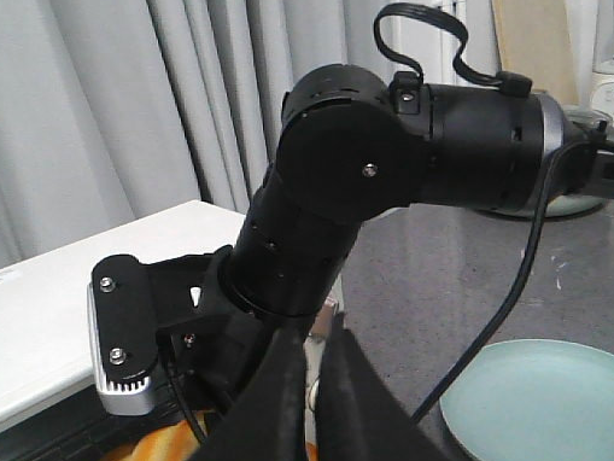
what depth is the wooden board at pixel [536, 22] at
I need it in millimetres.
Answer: 1164 millimetres
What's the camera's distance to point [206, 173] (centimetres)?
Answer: 80.3 centimetres
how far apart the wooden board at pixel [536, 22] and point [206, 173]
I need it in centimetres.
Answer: 76.8 centimetres
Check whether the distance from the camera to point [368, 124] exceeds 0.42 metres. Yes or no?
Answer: no
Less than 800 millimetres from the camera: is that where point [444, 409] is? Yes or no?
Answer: yes
